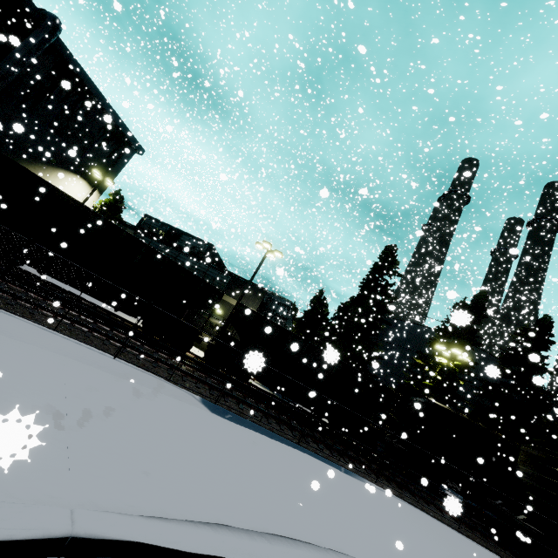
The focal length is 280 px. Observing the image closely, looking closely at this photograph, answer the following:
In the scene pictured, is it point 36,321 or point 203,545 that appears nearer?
point 203,545

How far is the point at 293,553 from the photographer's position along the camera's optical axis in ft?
13.9

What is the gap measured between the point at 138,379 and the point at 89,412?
13.1 feet

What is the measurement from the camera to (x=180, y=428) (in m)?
6.50

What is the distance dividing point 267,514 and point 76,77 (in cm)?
3372

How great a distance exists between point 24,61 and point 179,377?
1002 inches

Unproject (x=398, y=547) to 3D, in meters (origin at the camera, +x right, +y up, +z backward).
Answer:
(2.49, -5.56, -5.79)

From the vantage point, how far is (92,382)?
6391 mm

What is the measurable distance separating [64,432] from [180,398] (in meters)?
5.98

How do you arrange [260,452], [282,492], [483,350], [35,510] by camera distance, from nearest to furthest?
[35,510], [282,492], [260,452], [483,350]

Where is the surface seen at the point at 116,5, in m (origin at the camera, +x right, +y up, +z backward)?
(-2.86, 4.81, -4.91)

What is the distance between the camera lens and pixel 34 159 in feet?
79.6

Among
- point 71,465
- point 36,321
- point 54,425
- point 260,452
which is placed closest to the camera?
point 71,465

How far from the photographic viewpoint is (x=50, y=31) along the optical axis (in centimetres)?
2036

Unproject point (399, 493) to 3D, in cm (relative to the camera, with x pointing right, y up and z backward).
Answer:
(545, -970, -1259)

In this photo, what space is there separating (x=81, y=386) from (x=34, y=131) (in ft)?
92.4

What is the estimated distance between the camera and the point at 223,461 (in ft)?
19.9

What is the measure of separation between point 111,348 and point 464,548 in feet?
46.3

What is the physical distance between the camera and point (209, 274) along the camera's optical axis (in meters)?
28.1

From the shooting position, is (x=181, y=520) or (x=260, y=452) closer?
(x=181, y=520)

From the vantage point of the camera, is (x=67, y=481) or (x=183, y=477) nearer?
(x=67, y=481)

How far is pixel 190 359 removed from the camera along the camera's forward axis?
1609cm

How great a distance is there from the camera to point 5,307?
8.51m
